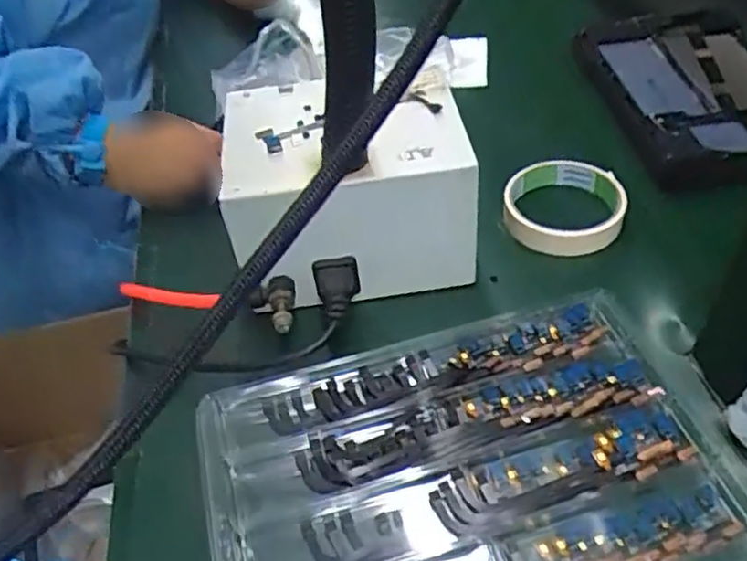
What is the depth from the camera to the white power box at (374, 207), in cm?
46.6
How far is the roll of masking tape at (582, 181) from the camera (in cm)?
50.6
